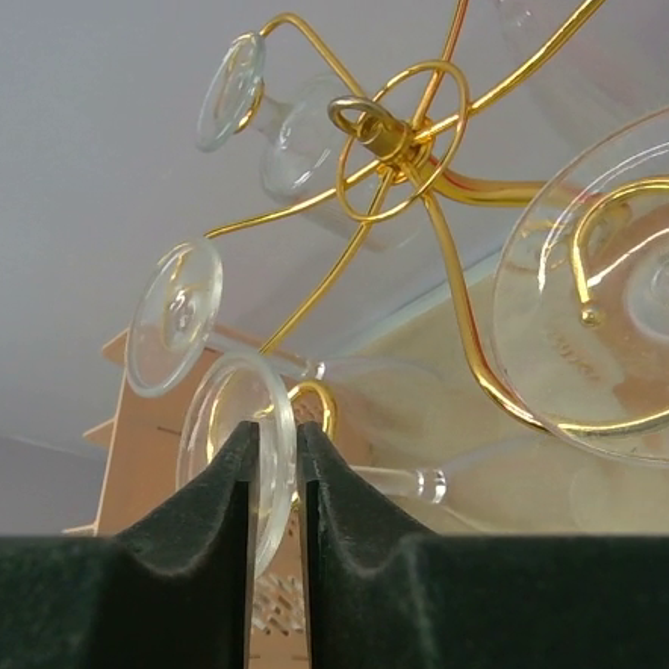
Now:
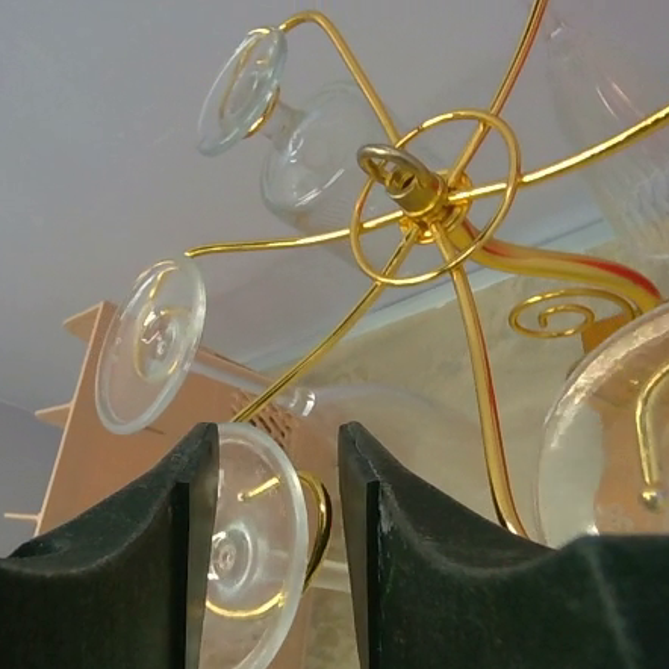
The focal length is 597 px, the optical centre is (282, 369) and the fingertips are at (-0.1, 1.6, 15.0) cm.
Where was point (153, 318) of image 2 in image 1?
[176, 298]
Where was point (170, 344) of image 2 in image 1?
[191, 316]
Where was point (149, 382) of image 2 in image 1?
[172, 351]
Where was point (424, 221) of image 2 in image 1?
[396, 163]
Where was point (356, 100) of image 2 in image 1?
[333, 86]
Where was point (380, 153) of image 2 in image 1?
[347, 104]
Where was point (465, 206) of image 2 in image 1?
[429, 143]
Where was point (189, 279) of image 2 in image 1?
[206, 257]
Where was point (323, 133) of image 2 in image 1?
[309, 122]
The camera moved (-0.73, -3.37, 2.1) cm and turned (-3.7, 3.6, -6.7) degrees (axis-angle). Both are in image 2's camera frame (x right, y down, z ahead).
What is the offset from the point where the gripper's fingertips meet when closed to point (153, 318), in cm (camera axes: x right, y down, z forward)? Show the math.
In image 1: (176, 298)
Lens distortion: small
Without the rotation = (176, 298) rotated by (3.7, -3.6, 6.7) degrees = (147, 243)
Shift in y = 243 - 318 = -75 px
Pixels from centre = 243 - 369 = -126 px
Depth = (focal length · move down - pixels from centre · move ahead) / shift = (597 · (-3.37) - (-126) · 2.1) / (-75) = (-2011.89 - (-264.6)) / (-75) = -1747.29 / (-75) = 23.3 cm
Right of the camera = (x - centre x) · depth / focal length = (153 - 282) · 23.3 / 597 = -5.0 cm
Down from the camera = (y - centre y) · depth / focal length = (318 - 369) · 23.3 / 597 = -2.0 cm
Offset = (right, down, depth) - fingertips = (-5.0, -2.0, 23.3) - (-0.1, 1.6, 15.0) = (-4.9, -3.6, 8.3) cm
Between the fingers? no
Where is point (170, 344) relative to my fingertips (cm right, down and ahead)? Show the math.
In image 1: (191, 316)
Lens distortion: small
Without the rotation = (191, 316) rotated by (3.7, -3.6, 6.7) degrees = (161, 263)
Shift in y = 263 - 344 = -81 px
Pixels from centre = 263 - 369 = -106 px
Depth = (focal length · move down - pixels from centre · move ahead) / shift = (597 · (-3.37) - (-106) · 2.1) / (-81) = (-2011.89 - (-222.6)) / (-81) = -1789.29 / (-81) = 22.1 cm
Right of the camera = (x - centre x) · depth / focal length = (170 - 282) · 22.1 / 597 = -4.1 cm
Down from the camera = (y - centre y) · depth / focal length = (344 - 369) · 22.1 / 597 = -0.9 cm
Offset = (right, down, depth) - fingertips = (-4.1, -0.9, 22.1) - (-0.1, 1.6, 15.0) = (-4.0, -2.5, 7.1) cm
Between the fingers? no
